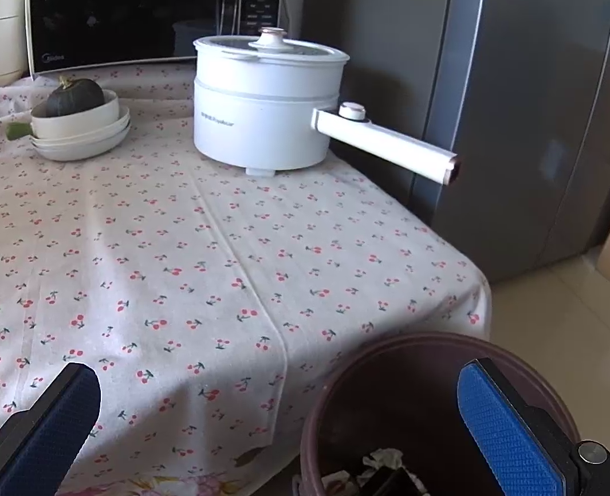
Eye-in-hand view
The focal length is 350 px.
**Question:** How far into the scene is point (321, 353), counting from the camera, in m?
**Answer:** 0.347 m

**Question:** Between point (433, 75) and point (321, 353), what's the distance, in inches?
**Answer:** 19.4 in

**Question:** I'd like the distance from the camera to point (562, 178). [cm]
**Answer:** 81.8 cm

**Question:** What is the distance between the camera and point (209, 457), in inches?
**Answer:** 13.3 in

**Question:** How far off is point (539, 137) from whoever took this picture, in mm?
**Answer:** 702 mm

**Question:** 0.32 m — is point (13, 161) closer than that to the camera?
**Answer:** no

